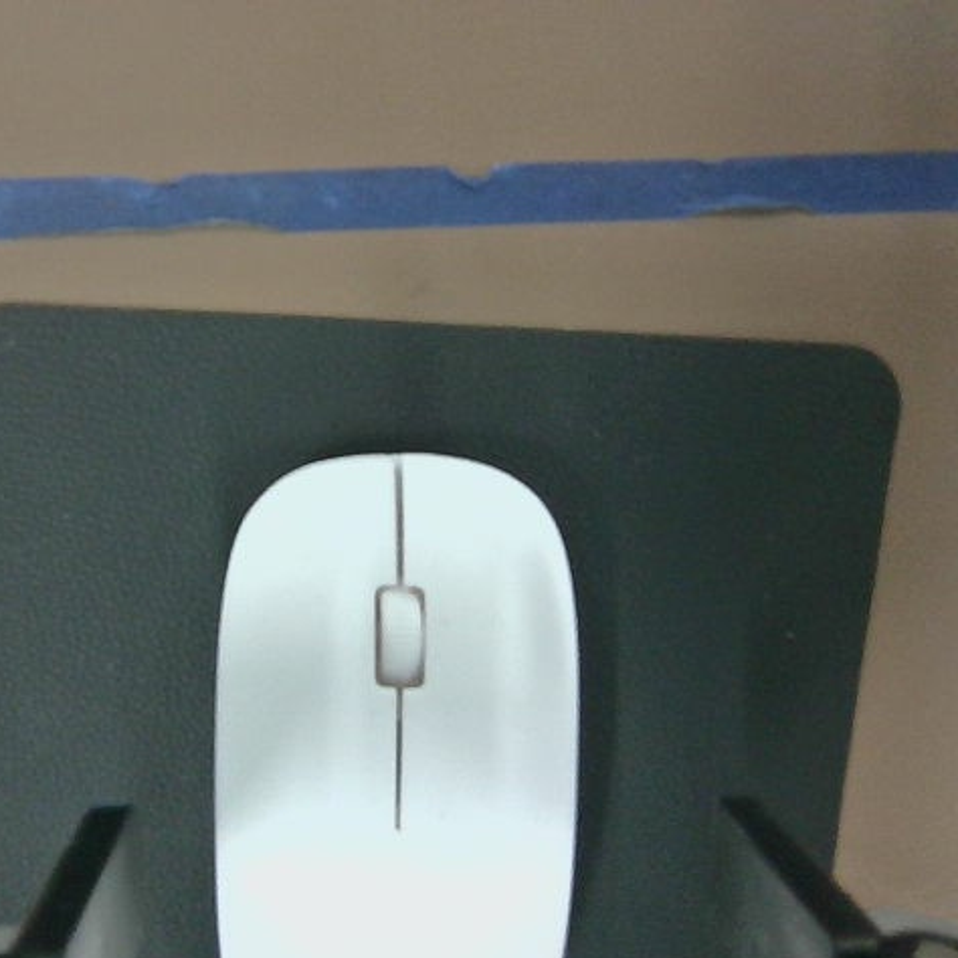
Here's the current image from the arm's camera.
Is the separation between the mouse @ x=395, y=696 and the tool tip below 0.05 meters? yes
